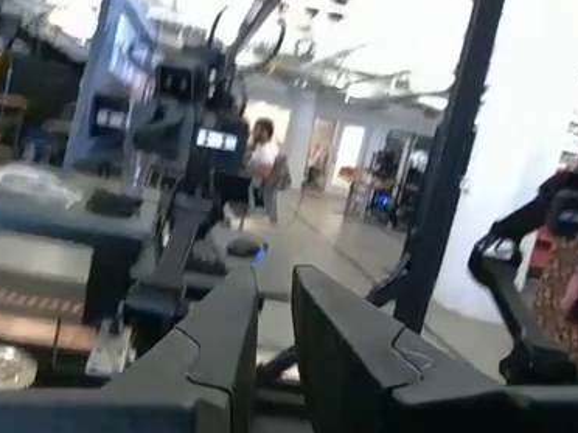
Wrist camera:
How far does the surface at (215, 114) sit from the surface at (353, 59) in metres? Digits only.

5.07

Work out how far the surface at (501, 76) is from the surface at (303, 405). In metres, please. Digits only.

4.33

What's the camera's distance to the surface at (353, 59) in metres? Digits only.

5.33

what is distance of the surface at (501, 76) to the camera
In metres, please. Digits only.

4.45

Is the surface at (485, 193) nearer to the point the photo was taken from than the surface at (215, 114)? Yes or no?

no

the surface at (303, 405) further than 0.5 m from cam
Yes or no?

yes

